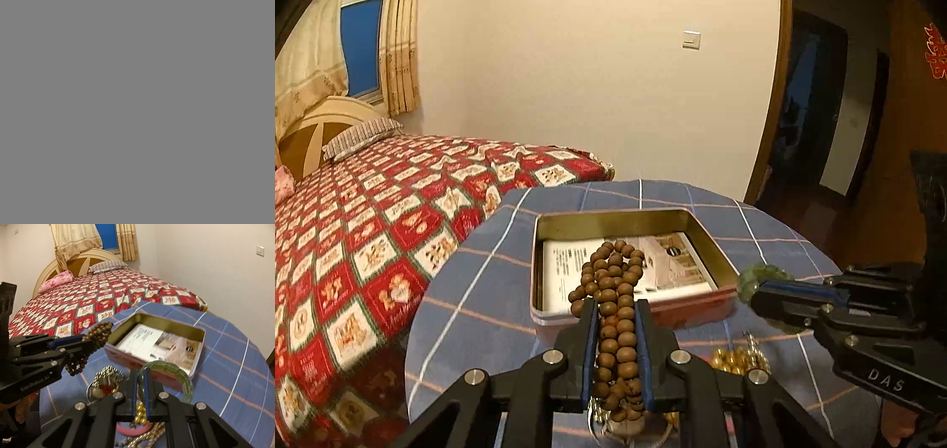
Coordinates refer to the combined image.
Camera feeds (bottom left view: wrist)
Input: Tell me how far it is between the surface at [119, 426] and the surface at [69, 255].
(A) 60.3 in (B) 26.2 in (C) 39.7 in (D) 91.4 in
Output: D
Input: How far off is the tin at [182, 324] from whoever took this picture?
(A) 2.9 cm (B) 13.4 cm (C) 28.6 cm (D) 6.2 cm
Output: C
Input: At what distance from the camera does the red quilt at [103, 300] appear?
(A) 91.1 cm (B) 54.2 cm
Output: B
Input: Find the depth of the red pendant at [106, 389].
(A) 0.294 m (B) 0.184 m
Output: B
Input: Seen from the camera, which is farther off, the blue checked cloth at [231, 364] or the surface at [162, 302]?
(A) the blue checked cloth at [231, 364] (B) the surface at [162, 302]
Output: B
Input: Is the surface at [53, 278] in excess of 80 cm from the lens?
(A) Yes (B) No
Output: A
